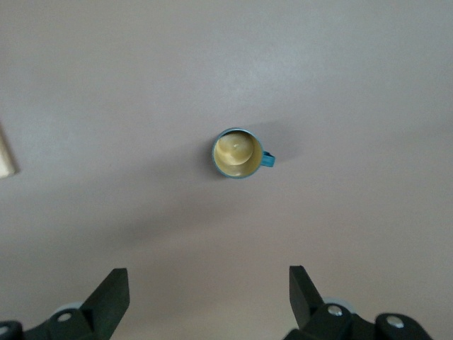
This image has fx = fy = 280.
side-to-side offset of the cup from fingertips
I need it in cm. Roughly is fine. 4 to the right
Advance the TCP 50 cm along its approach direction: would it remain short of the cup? no
